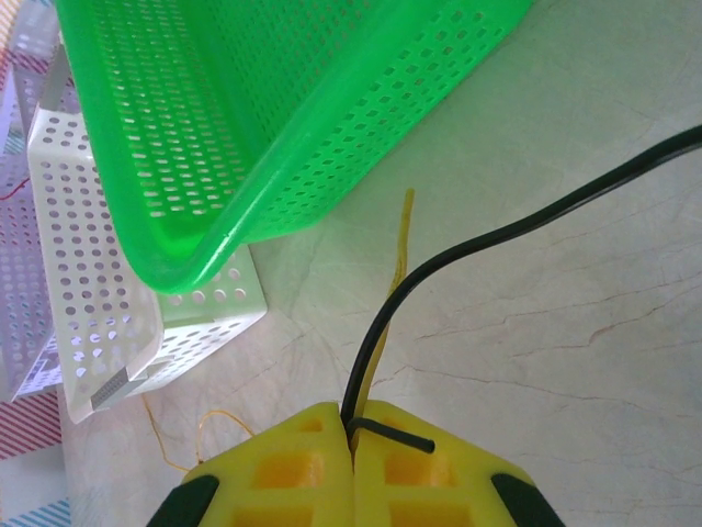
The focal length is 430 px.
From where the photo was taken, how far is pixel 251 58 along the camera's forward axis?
30.7 cm

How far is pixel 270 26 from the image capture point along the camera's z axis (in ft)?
0.958

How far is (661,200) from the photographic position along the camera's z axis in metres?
0.153

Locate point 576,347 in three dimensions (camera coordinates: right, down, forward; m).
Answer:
(0.093, 0.033, 0.173)

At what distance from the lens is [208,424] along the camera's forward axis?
0.369m

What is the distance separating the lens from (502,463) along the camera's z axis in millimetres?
67

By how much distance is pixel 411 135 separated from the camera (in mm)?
223

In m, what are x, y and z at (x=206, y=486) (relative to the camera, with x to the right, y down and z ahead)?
(-0.020, 0.032, 0.061)

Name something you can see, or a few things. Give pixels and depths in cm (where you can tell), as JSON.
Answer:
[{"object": "green perforated plastic basket", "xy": [221, 132], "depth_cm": 30.1}, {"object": "thin yellow cable", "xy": [405, 235]}, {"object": "thin black cable", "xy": [527, 220]}]

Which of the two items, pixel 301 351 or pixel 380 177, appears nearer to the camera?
pixel 380 177

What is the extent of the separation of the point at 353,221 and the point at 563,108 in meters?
0.120

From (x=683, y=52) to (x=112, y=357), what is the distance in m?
0.450

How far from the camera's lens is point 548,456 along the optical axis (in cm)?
18.1

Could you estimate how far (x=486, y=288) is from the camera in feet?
0.649

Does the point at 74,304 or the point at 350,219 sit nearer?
the point at 350,219

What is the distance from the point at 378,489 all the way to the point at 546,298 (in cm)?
14.4

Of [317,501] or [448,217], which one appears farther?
[448,217]

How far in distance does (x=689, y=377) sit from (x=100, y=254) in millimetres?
475
